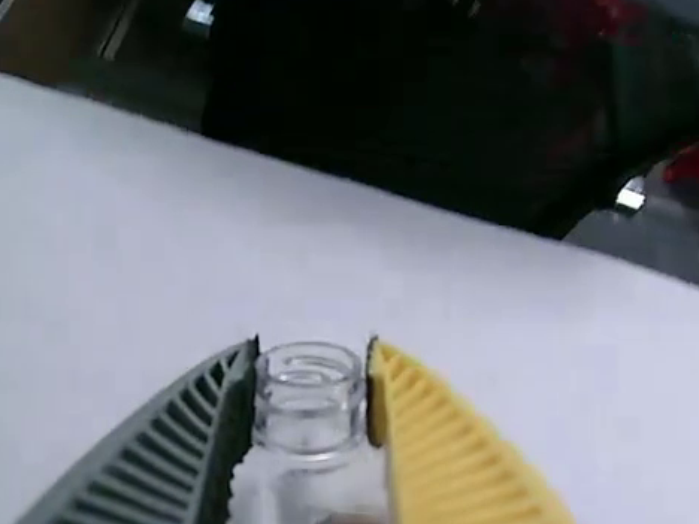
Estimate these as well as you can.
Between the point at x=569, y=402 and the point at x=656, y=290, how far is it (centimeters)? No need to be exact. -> 13
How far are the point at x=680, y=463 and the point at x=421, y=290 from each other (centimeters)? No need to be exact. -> 20
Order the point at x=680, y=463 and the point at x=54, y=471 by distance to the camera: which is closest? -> point at x=54, y=471
